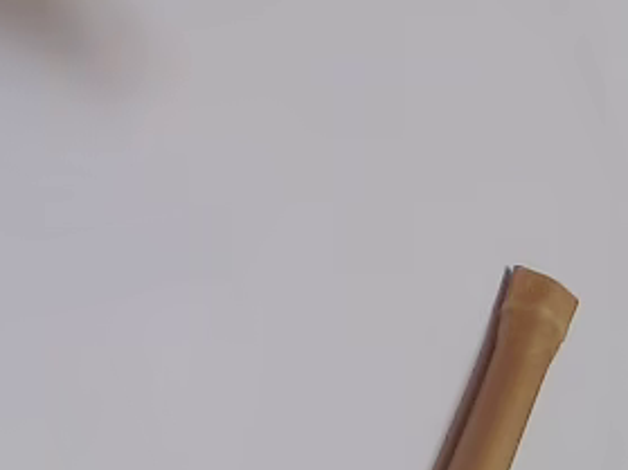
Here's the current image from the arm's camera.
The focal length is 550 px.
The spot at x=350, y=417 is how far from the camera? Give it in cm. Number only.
20.0
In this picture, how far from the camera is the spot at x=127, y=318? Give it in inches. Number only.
6.1
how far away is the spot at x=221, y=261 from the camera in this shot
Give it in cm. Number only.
17.5
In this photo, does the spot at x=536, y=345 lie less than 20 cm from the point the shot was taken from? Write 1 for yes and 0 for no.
0
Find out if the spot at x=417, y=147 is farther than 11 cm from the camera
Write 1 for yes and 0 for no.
1
